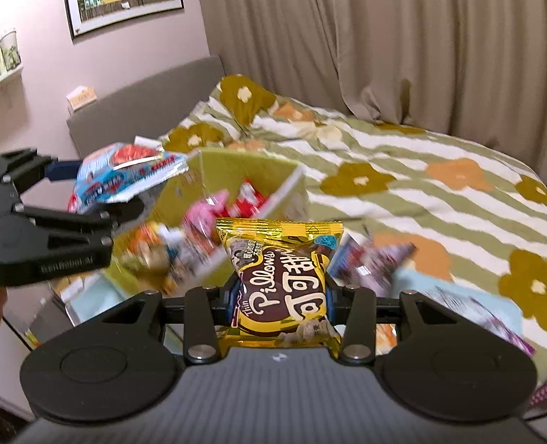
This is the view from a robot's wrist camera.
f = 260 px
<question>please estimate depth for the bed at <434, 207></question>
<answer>70.6 cm</answer>
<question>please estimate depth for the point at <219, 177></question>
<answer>52.5 cm</answer>
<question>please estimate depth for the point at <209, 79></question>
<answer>148.1 cm</answer>
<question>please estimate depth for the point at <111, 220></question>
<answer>15.3 cm</answer>
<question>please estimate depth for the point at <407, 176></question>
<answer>83.3 cm</answer>
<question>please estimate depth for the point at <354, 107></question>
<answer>117.9 cm</answer>
